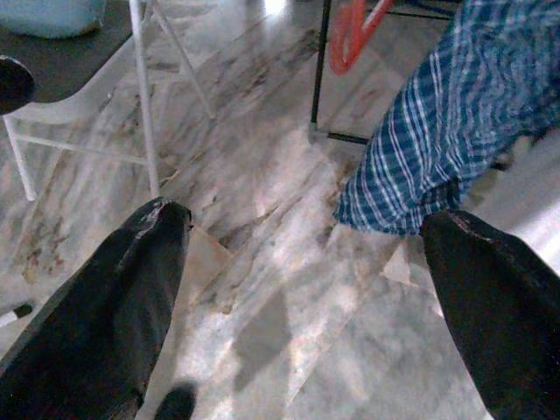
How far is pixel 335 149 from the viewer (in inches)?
38.94

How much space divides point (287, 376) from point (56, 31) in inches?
31.41

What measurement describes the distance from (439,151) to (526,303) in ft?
0.962

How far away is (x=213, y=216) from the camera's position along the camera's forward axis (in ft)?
2.972

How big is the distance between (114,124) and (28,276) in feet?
1.619

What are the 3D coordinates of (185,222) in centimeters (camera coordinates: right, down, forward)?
(-2.6, 0.4, 9.7)

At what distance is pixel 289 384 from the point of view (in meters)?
0.706

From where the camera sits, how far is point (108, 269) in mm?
64

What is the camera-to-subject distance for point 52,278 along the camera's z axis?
2.779 ft

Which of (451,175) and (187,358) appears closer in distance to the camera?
(451,175)

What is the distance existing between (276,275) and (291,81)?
0.646m

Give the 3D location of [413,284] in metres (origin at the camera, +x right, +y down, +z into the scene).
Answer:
(0.298, 0.173, 0.789)

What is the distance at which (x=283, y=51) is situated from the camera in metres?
1.216

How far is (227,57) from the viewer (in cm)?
121.9

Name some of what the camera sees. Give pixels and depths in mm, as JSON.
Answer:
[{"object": "blue checked cloth", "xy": [455, 132], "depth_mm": 323}]

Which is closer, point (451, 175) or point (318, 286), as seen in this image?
point (451, 175)

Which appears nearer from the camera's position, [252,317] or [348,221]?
[348,221]

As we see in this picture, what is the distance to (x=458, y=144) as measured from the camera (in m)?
0.338
